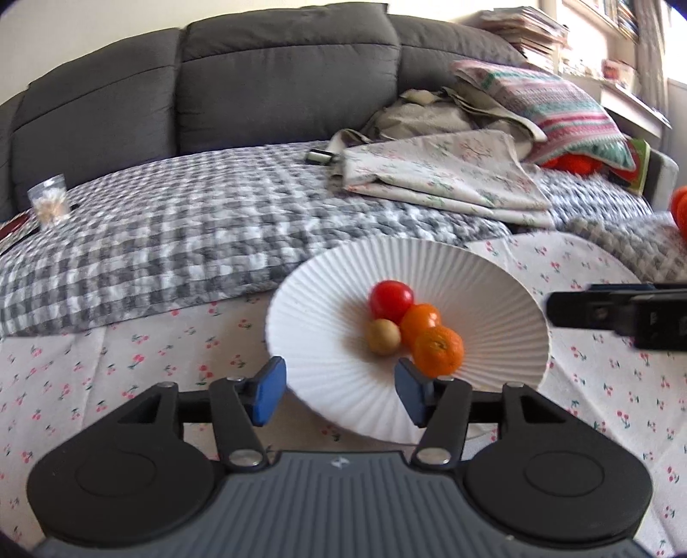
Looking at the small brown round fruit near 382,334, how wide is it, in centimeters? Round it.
It measures about 3 cm.
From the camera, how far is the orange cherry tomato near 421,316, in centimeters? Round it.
That's 24 cm.
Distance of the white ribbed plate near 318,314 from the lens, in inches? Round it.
That's 10 in.
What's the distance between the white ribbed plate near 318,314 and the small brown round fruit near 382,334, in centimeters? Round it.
I'd say 6 cm.
